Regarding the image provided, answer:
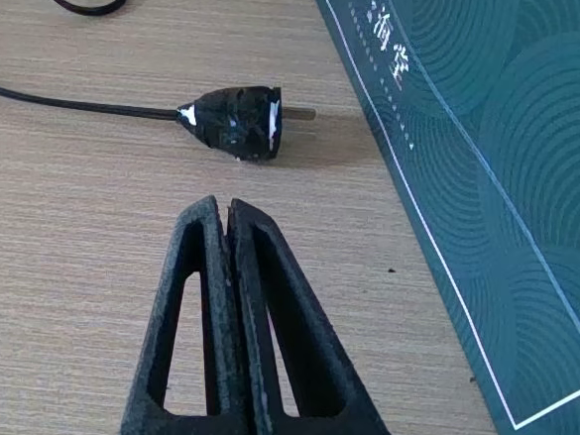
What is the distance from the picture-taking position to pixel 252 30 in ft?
1.057

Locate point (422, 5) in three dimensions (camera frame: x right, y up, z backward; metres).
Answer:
(0.044, 0.074, -0.237)

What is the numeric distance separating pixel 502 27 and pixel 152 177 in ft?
0.453

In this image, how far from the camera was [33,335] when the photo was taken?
0.214 meters

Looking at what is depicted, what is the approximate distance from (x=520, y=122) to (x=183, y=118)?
0.131m

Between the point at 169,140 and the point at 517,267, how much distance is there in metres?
0.147

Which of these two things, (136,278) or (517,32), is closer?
(517,32)

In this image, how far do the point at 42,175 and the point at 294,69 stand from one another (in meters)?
0.130

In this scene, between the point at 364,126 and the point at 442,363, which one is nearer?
the point at 442,363

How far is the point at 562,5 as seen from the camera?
0.576ft

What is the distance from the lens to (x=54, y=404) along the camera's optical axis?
202mm

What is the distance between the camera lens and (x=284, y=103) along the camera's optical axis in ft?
0.978

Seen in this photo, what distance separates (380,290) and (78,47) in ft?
0.596

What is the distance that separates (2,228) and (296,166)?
0.406ft

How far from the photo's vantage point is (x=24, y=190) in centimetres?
24.7

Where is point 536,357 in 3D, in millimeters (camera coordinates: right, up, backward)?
(70, -41, -199)

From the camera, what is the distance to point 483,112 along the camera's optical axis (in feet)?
0.696

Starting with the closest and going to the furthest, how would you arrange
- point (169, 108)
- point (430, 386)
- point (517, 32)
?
point (517, 32), point (430, 386), point (169, 108)

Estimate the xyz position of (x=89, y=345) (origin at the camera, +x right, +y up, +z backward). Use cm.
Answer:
(-7.1, -4.5, -21.6)

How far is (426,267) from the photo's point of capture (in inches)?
10.07

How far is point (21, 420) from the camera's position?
0.197 m

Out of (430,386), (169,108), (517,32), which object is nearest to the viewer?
(517,32)
